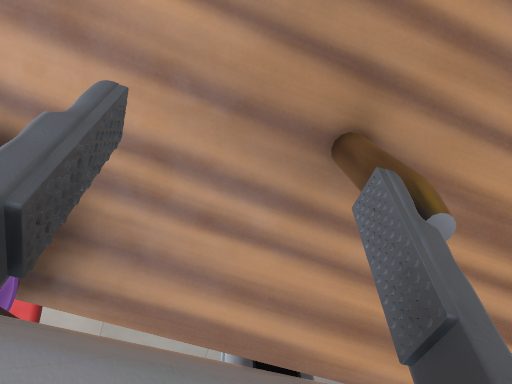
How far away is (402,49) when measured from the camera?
221 millimetres

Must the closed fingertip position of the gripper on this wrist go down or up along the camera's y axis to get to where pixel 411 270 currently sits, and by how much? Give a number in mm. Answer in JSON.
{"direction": "down", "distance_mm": 38}

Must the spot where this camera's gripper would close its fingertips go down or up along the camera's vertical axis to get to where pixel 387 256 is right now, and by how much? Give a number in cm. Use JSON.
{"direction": "down", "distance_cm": 3.6}

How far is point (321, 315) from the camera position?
0.283 meters

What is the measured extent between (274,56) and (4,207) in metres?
0.178

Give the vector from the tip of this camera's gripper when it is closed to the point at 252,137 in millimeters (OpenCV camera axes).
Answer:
(0, -18, 90)

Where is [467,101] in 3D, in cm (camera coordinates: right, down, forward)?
(13.1, -5.6, 23.3)

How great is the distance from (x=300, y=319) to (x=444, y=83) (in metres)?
0.189

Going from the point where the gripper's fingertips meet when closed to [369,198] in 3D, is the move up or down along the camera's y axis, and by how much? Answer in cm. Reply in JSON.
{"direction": "down", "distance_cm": 1.8}

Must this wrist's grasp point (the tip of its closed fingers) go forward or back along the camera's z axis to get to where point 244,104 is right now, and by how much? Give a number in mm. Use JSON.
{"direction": "forward", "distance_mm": 82}

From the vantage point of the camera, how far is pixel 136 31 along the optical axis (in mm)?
212

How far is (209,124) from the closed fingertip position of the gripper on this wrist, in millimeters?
93

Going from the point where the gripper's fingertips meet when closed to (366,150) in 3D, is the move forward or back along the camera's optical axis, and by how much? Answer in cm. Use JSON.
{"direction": "forward", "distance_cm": 5.0}

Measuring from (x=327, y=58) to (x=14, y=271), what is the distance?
193 mm

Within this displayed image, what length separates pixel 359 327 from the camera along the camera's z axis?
0.947ft

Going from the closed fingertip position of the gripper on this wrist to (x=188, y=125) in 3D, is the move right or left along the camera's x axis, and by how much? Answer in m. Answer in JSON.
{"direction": "left", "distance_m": 0.039}

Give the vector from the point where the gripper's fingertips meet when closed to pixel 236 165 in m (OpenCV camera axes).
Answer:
(-0.010, -0.001, 0.095)

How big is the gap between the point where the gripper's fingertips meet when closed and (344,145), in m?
0.093

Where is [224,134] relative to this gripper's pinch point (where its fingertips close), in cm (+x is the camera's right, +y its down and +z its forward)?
(-1.7, -2.0, 8.8)

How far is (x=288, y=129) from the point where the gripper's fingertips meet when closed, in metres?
0.094
